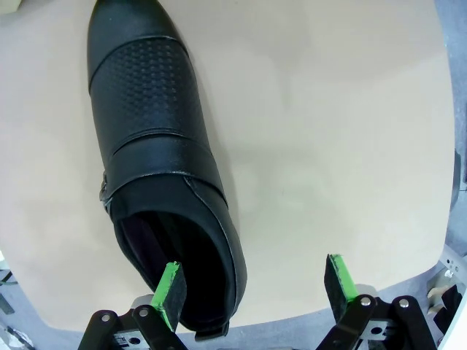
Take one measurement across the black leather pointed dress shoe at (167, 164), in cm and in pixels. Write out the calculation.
Actual size ≈ 6.7 cm
Edges: (104, 182), (211, 153)
Apparent size = √((211 − 104)² + (182 − 153)²) = 111 px
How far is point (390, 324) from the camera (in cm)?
7.7
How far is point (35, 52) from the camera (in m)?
0.186
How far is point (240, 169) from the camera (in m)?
0.227
